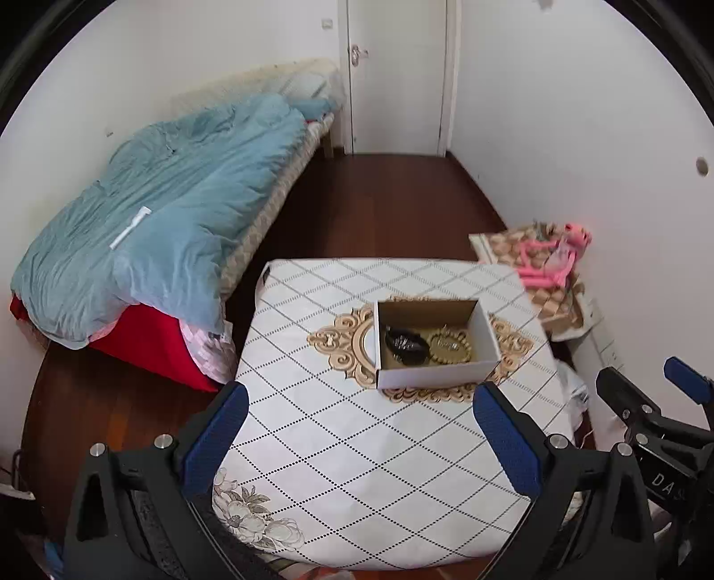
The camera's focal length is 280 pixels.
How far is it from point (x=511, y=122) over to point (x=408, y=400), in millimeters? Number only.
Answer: 1492
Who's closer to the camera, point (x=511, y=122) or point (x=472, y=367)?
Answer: point (x=472, y=367)
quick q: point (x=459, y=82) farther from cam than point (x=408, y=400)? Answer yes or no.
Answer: yes
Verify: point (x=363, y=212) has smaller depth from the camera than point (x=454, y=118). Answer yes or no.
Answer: yes
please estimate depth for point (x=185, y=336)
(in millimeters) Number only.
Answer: 513
